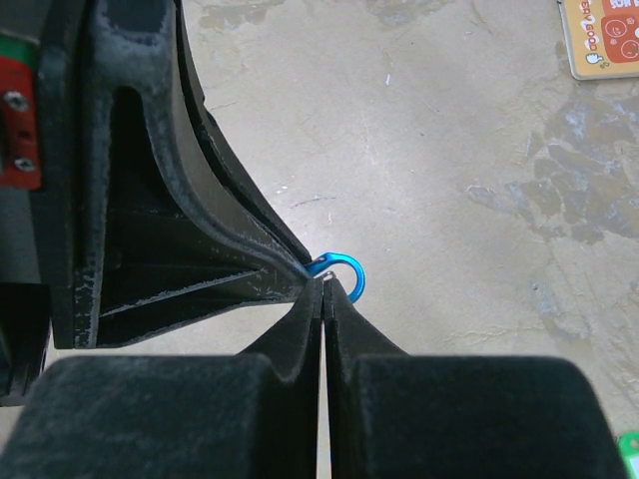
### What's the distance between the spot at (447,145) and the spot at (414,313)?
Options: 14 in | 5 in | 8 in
5 in

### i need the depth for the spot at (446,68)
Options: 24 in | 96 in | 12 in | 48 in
12 in

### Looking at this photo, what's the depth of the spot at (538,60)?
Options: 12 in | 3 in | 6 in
12 in

